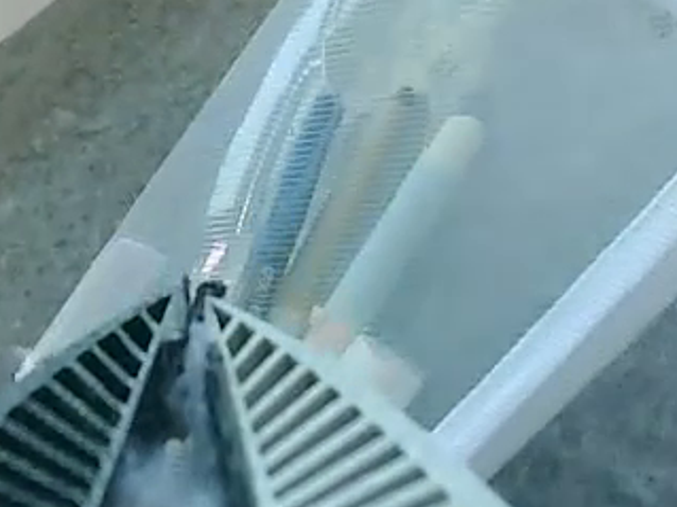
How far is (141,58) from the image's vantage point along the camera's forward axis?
0.395m

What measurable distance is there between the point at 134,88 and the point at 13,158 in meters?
0.057

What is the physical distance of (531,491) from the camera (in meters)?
0.267

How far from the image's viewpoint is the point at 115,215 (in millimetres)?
339

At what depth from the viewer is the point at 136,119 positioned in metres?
0.369

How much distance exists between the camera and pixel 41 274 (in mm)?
331

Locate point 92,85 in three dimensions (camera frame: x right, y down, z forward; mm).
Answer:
(-104, -71, 394)

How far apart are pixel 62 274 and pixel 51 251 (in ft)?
0.045

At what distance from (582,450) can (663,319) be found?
46 mm

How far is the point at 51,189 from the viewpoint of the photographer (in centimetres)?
35.7

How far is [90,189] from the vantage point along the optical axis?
1.150 ft

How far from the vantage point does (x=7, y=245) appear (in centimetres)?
34.6

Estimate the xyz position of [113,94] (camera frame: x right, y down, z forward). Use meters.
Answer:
(-0.093, -0.065, 0.385)

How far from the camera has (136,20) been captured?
1.365ft

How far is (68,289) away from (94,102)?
3.84 inches

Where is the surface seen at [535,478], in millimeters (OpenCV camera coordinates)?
(51, 59, 268)

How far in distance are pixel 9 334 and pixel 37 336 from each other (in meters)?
0.011
